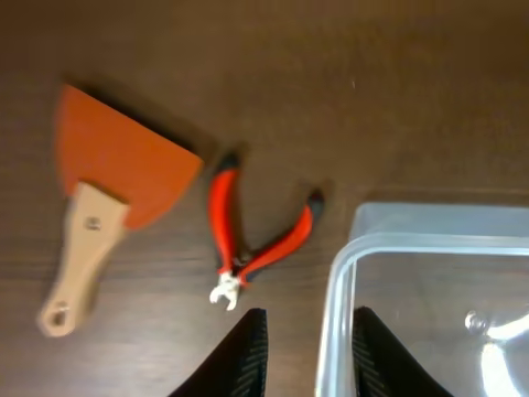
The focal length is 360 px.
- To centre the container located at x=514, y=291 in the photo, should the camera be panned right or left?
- right
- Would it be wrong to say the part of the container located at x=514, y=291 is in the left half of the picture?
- yes
